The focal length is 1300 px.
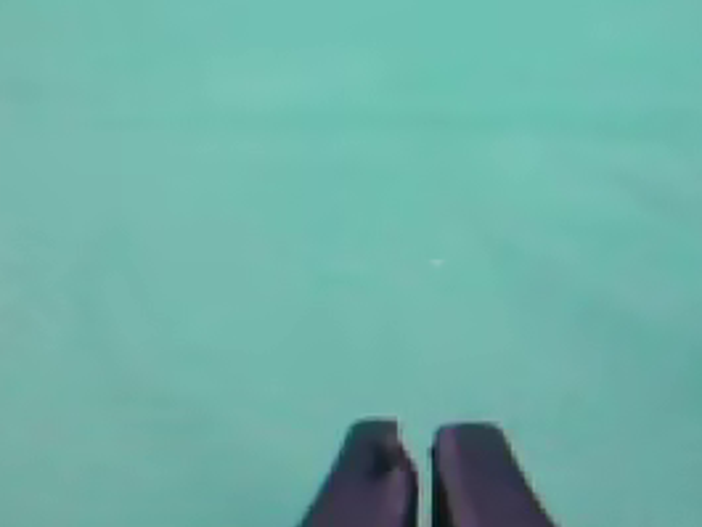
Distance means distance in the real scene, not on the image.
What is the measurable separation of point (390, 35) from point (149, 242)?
0.118m

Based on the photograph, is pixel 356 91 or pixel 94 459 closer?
pixel 94 459

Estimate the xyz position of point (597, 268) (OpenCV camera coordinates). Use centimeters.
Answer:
(6.4, 0.1, 33.4)

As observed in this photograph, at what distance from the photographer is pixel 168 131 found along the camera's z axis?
1.298ft

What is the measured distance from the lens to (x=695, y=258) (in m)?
0.334

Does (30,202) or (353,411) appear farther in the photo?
(30,202)

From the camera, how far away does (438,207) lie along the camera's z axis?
0.358 m

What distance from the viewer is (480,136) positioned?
37.9cm

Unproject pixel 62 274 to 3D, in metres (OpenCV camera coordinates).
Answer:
(-0.076, 0.002, 0.352)

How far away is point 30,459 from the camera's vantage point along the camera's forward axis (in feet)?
1.007

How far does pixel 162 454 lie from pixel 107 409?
2.1 centimetres

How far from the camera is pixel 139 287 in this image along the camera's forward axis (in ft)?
1.131

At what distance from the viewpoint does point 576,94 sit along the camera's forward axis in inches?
15.39

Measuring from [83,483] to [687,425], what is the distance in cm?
13.6

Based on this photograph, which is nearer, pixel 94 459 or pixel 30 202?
pixel 94 459

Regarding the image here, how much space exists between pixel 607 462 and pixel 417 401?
4.6 centimetres

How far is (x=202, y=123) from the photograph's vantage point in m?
0.398

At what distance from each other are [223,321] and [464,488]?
23.5 cm

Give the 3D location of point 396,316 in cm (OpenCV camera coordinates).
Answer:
(1.1, 1.3, 32.9)

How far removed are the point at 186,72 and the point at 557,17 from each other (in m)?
0.124

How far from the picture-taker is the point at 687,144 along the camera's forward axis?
14.53 inches
